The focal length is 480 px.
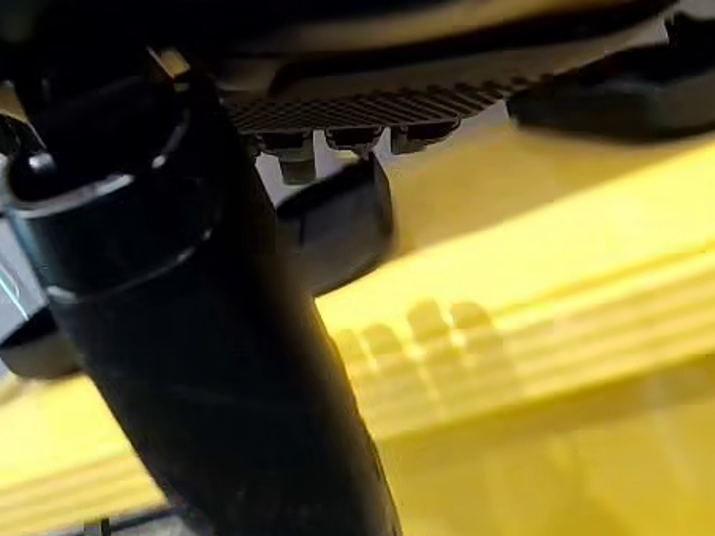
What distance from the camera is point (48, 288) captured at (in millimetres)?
59

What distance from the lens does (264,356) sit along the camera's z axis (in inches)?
2.69

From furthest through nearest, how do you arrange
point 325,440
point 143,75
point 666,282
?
1. point 666,282
2. point 325,440
3. point 143,75

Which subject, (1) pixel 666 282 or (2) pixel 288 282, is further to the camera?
(1) pixel 666 282

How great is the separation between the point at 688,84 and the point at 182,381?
0.333m

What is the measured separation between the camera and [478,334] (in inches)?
9.03

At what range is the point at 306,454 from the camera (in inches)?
3.00

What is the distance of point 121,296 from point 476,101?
0.060 metres

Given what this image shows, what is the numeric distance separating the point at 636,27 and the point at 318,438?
0.238 ft

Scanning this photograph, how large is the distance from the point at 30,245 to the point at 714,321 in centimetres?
25.6

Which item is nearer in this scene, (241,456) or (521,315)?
(241,456)

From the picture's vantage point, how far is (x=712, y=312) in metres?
0.224

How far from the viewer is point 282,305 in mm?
70

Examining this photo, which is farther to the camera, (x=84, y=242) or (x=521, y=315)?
(x=521, y=315)

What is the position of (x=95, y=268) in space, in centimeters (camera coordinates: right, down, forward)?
(-3.3, 0.0, 5.7)

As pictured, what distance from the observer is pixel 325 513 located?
0.268 ft

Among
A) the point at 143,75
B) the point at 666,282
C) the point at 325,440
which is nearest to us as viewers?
the point at 143,75

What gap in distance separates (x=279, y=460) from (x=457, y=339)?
0.548ft

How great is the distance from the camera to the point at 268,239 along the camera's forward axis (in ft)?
0.224

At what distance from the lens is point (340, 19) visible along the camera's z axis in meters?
0.053

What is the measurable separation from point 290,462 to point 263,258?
33mm

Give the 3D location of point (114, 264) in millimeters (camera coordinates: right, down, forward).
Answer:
(-31, 0, 57)

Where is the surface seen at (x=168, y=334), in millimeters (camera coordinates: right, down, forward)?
(-25, 9, 62)
